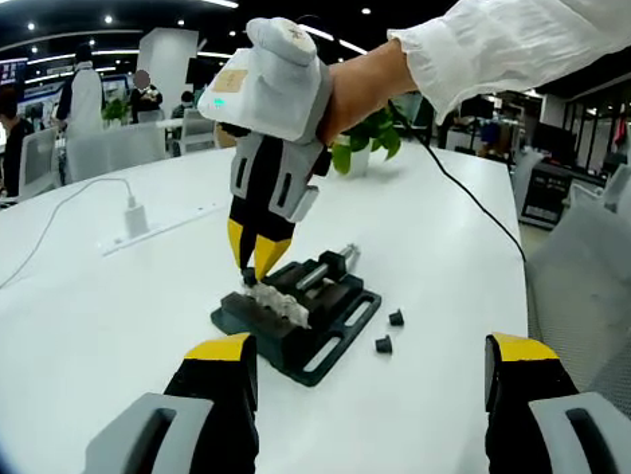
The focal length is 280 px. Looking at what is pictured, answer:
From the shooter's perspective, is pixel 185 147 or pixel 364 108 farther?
pixel 185 147

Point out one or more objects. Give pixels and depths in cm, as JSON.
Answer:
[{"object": "stopper", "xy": [383, 344], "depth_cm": 25.7}, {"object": "vise", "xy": [316, 324], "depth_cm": 26.3}]

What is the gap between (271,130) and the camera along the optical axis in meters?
0.17

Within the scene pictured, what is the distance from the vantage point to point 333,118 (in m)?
0.20

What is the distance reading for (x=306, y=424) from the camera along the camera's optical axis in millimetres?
188

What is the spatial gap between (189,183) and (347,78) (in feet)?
2.17

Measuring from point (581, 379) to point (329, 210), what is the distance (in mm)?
542

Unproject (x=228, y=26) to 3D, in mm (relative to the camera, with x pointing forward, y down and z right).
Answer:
(4609, -4328, -2080)

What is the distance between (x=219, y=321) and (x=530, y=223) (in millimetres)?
3051

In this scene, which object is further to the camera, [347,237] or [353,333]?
[347,237]

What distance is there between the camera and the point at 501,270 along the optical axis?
0.39 metres

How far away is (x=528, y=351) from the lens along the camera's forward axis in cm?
7.4

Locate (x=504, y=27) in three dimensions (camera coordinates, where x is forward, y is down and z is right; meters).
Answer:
(0.141, -0.167, 0.141)

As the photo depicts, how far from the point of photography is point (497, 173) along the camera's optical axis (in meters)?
1.16

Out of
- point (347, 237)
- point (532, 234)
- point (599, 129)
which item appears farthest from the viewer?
point (599, 129)

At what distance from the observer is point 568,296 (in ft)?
0.81

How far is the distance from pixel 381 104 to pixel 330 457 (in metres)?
0.28

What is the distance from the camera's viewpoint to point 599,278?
0.21 metres
